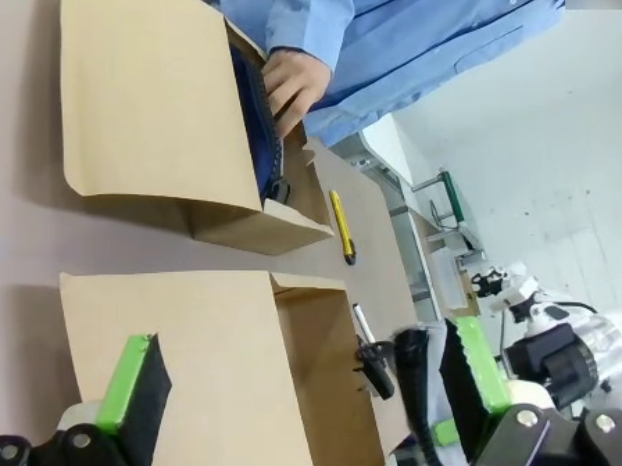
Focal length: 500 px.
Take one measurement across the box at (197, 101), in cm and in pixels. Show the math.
Real size: about 24.4 cm
Edge pixels: (197, 0), (197, 237)
Size in the image = 237 - 0 = 237 px
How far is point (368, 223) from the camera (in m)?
1.060
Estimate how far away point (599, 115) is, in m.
3.174
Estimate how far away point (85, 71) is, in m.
0.375
